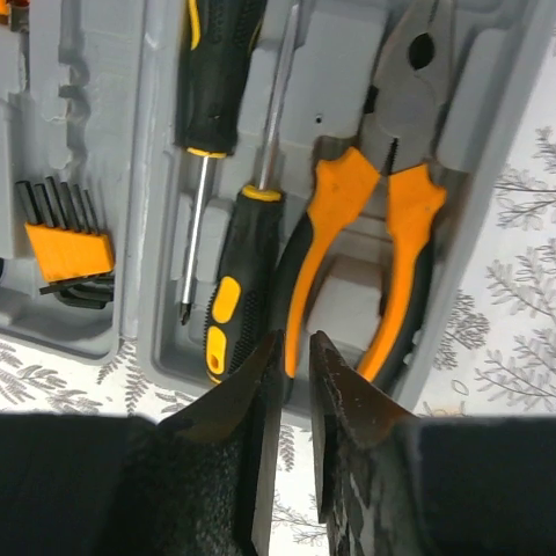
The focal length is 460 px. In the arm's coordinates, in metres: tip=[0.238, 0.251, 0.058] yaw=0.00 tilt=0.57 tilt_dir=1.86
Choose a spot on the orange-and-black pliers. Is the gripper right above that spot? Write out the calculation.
Orange-and-black pliers: pixel (408, 95)
Where the gripper would land: (309, 308)
Gap right in the image ≈ 0.032 m
Gap up in the image ≈ 0.077 m
Image right, in the arm's axes = (cos(yaw), sin(yaw)) = (cos(0.00), sin(0.00)) = (1.000, 0.000)
Image up, in the arm's axes = (-sin(yaw), cos(yaw)) = (0.000, 1.000)
Move = gap right * image right + gap up * image up = 0.032 * (1.000, 0.000) + 0.077 * (0.000, 1.000) = (0.032, 0.077) m
New position = tip + move = (0.238, 0.251) + (0.032, 0.077) = (0.270, 0.328) m
Distance to move = sqrt(0.032^2 + 0.077^2) = 0.083 m
Lined up (within 0.02 m)? 0.083 >= 0.02, so no
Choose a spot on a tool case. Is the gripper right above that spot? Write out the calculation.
Tool case: pixel (68, 99)
Where the gripper would land: (309, 308)
Gap right in the image ≈ -0.093 m
Gap up in the image ≈ 0.077 m
Image right, in the arm's axes = (cos(yaw), sin(yaw)) = (cos(0.00), sin(0.00)) = (1.000, 0.000)
Image up, in the arm's axes = (-sin(yaw), cos(yaw)) = (0.000, 1.000)
Move = gap right * image right + gap up * image up = -0.093 * (1.000, 0.000) + 0.077 * (0.000, 1.000) = (-0.093, 0.077) m
New position = tip + move = (0.238, 0.251) + (-0.093, 0.077) = (0.145, 0.328) m
Distance to move = sqrt((-0.093)^2 + 0.077^2) = 0.121 m
Lined up (within 0.02 m)? 0.121 >= 0.02, so no
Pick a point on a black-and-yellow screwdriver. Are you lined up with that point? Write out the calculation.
Black-and-yellow screwdriver: pixel (236, 313)
Where the gripper would land: (309, 308)
Gap right in the image ≈ -0.028 m
Gap up in the image ≈ -0.003 m
Image right, in the arm's axes = (cos(yaw), sin(yaw)) = (cos(0.00), sin(0.00)) = (1.000, 0.000)
Image up, in the arm's axes = (-sin(yaw), cos(yaw)) = (0.000, 1.000)
Move = gap right * image right + gap up * image up = -0.028 * (1.000, 0.000) + (-0.003) * (0.000, 1.000) = (-0.028, -0.003) m
New position = tip + move = (0.238, 0.251) + (-0.028, -0.003) = (0.210, 0.248) m
Distance to move = sqrt((-0.028)^2 + (-0.003)^2) = 0.028 m
Lined up (within 0.02 m)? 0.028 >= 0.02, so no
